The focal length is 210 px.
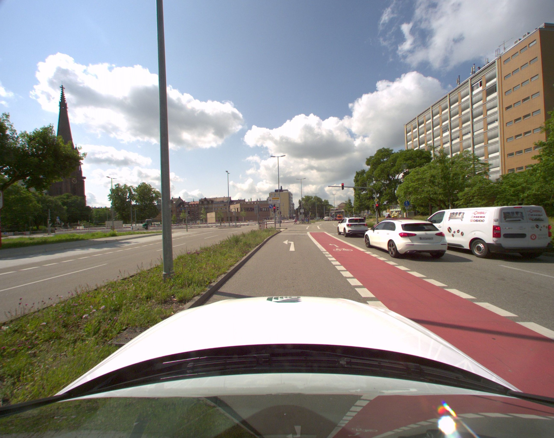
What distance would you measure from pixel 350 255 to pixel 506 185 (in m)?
21.5

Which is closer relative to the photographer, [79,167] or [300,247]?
[300,247]

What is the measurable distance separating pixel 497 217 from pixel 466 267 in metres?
2.56

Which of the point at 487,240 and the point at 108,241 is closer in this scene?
the point at 487,240

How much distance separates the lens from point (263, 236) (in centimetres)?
1518

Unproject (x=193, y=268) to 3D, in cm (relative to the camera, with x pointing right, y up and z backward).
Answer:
(-230, -133, -547)

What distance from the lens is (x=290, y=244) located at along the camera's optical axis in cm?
1214

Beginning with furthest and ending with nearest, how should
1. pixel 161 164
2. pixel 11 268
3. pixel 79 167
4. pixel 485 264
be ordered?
pixel 79 167, pixel 11 268, pixel 485 264, pixel 161 164

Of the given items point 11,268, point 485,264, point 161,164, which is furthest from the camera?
point 11,268

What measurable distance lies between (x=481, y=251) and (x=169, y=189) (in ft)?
34.4

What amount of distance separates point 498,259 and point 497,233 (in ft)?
2.97

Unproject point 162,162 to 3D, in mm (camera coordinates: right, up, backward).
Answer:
(-2689, 1244, -4722)

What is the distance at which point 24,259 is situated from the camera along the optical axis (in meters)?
10.4

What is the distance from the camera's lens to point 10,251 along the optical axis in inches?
477

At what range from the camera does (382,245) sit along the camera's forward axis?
8863mm

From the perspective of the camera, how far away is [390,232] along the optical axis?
8.19 meters

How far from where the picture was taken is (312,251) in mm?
9482

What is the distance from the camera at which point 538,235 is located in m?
6.90

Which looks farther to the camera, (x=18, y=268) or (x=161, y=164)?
(x=18, y=268)

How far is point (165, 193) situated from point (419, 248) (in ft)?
26.4

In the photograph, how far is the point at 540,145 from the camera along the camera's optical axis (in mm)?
12630

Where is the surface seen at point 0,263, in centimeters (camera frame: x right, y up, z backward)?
(-1282, -208, -950)

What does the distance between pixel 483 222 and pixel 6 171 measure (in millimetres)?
29900
